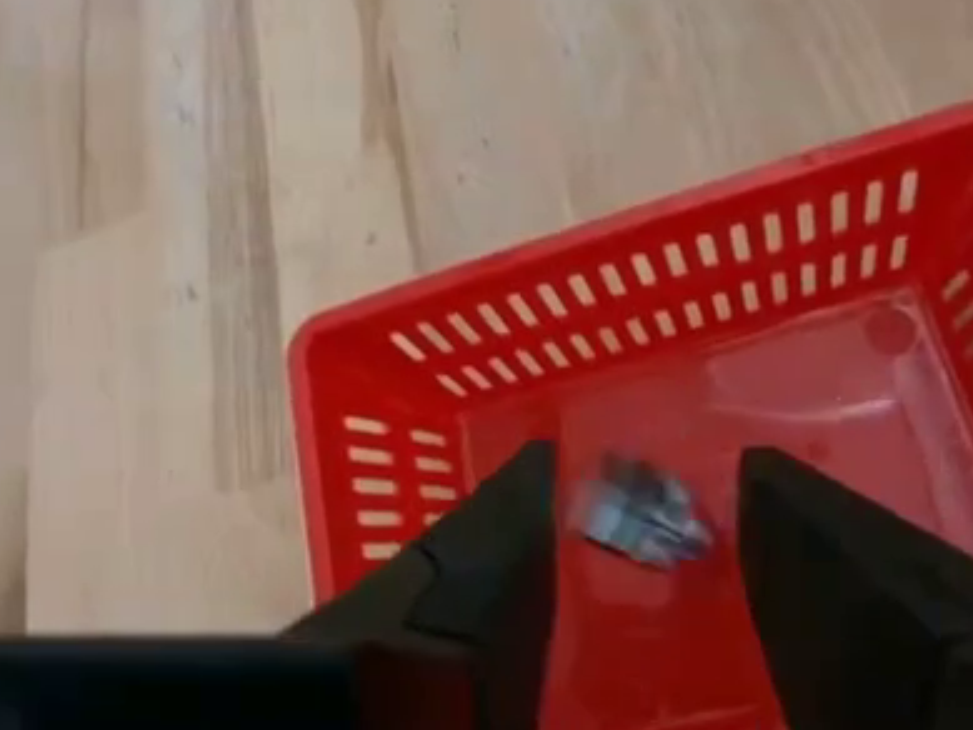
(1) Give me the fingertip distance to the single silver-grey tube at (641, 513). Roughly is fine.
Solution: 9cm from the fingertips.
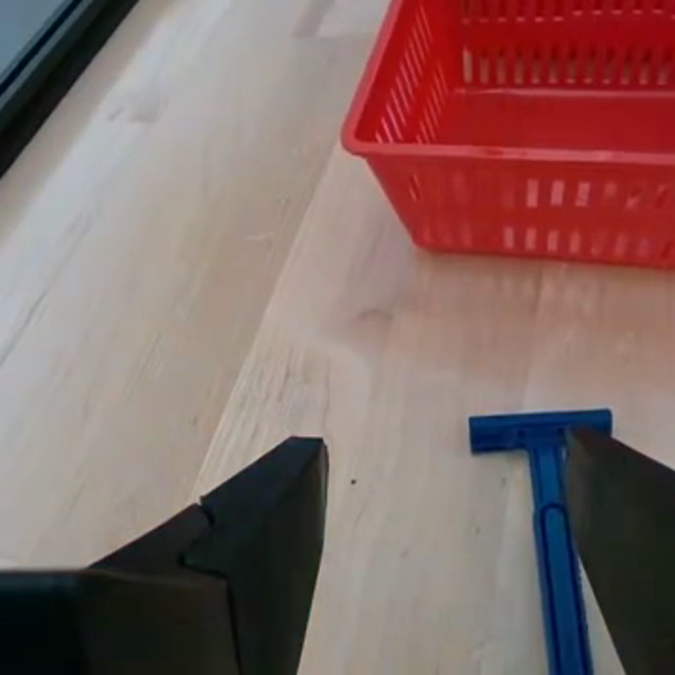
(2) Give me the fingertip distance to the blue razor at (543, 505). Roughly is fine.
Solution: 7cm from the fingertips.
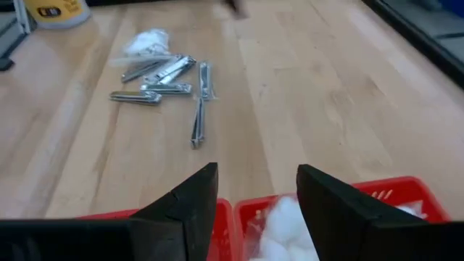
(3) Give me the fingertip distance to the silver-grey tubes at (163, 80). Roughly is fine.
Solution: 29cm from the fingertips.
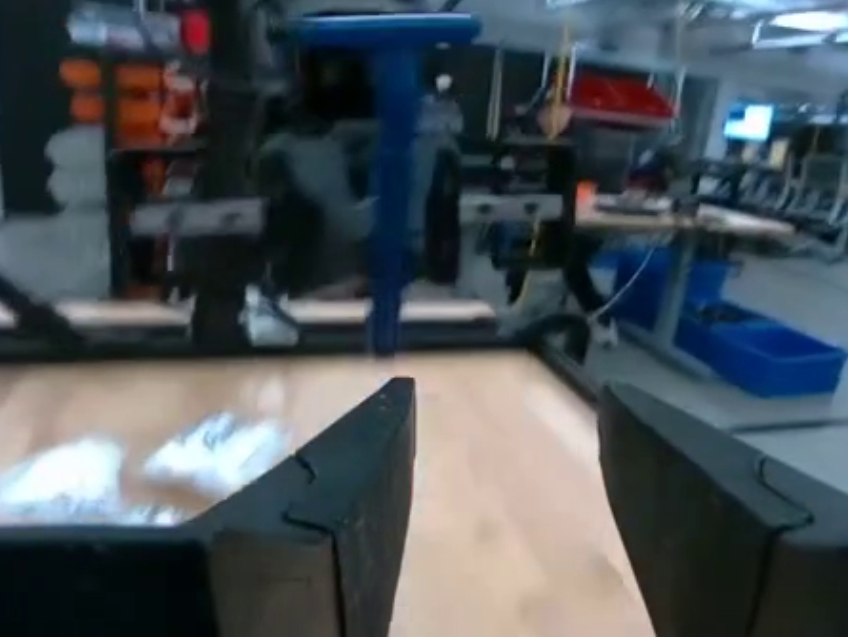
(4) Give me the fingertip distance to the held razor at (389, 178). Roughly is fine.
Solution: 8cm from the fingertips.
